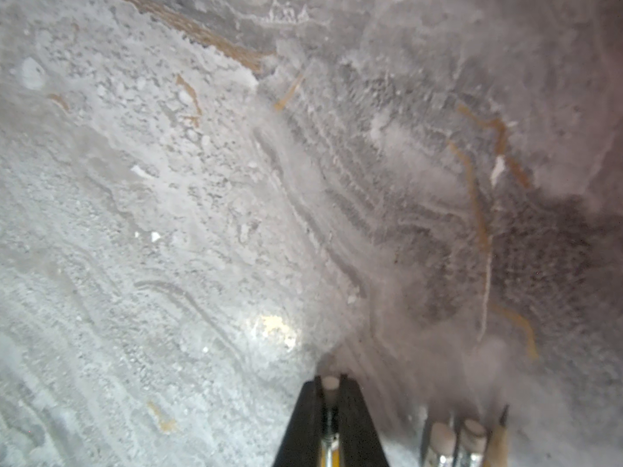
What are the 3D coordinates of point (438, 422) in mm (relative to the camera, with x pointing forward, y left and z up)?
(90, -40, -56)

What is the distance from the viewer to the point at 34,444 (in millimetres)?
139

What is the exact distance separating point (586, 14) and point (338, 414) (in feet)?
0.383

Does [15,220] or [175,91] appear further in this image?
[15,220]

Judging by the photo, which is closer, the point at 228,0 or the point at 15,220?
the point at 228,0

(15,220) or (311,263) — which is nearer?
(311,263)

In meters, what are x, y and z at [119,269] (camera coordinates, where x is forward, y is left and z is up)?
(0.114, 0.070, -0.012)

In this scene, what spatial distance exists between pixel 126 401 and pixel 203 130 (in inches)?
4.07

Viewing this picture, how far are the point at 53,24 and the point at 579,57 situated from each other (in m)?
0.163

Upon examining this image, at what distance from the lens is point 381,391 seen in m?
0.094

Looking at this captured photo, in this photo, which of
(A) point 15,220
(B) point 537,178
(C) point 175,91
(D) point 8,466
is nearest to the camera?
(B) point 537,178

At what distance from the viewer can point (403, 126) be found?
81mm

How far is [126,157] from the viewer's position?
0.349 ft

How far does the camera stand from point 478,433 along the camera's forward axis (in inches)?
3.38

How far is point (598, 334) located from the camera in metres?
0.075

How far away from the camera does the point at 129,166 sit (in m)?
0.107

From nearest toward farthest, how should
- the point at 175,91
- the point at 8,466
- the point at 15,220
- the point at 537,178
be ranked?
the point at 537,178 → the point at 175,91 → the point at 15,220 → the point at 8,466

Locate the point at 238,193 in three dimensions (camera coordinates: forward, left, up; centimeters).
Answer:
(9.7, 2.4, 1.2)

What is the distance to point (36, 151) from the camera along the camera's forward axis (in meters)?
0.116

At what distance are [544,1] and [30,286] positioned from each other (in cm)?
19.6

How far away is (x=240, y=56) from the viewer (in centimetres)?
9.1

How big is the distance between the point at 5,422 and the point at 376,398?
0.167 m

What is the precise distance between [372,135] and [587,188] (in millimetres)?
59
